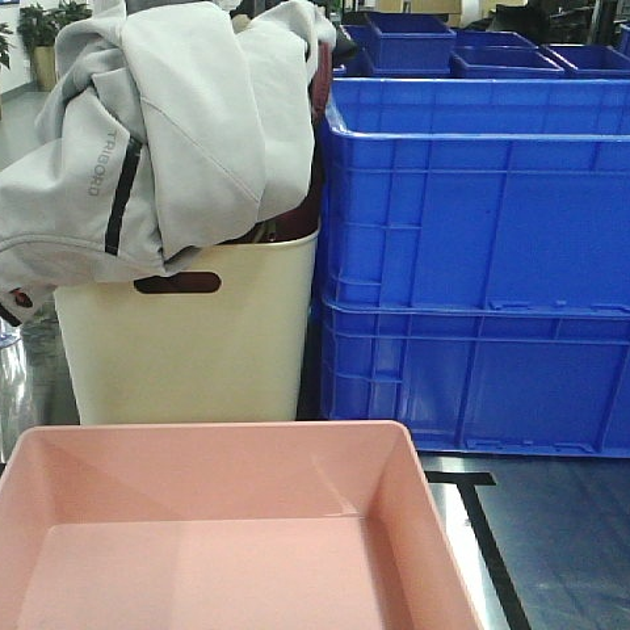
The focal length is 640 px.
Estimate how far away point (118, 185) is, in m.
0.447
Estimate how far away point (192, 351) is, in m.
0.608
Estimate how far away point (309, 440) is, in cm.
54.9
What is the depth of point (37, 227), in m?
0.462
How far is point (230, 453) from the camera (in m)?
0.553
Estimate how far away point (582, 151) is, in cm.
52.8
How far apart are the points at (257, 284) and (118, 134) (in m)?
0.191
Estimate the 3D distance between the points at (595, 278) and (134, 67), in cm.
43.2
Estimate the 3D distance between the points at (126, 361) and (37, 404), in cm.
20.2
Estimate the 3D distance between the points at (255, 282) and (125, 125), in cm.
18.7
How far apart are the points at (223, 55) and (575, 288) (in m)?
0.371
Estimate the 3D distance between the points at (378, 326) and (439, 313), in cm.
5.6
